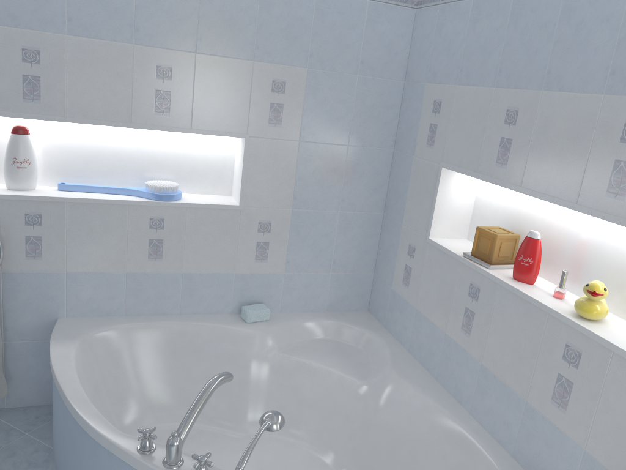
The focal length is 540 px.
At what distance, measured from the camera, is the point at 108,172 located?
2.53m

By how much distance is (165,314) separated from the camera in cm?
261

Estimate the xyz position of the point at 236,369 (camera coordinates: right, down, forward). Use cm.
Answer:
(-36, 63, 253)

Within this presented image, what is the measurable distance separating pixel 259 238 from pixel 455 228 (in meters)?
0.93

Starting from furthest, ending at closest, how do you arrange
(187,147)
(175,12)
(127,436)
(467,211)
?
1. (187,147)
2. (467,211)
3. (175,12)
4. (127,436)

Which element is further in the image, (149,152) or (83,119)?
(149,152)

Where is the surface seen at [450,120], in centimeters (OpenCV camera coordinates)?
(58, -48, 228)

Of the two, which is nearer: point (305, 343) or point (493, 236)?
point (493, 236)

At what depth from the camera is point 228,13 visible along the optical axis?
2316mm

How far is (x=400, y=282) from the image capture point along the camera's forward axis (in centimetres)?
265

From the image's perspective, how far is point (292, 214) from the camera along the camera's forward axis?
2.67m

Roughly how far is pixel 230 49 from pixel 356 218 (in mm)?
1019

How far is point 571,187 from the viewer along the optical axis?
5.42ft

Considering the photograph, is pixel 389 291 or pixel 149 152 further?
pixel 389 291

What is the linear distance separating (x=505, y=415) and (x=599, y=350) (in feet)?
1.63

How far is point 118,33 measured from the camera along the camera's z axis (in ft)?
7.23

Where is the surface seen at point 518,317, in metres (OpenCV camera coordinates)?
(0.70, 0.28, 1.86)

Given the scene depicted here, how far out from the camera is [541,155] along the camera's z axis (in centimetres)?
177

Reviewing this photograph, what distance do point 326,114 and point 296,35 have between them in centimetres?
38

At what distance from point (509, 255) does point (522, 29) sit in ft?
2.69

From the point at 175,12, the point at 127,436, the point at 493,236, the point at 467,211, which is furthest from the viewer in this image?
the point at 467,211

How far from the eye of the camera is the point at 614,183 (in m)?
1.51

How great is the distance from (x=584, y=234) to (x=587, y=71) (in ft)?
1.80
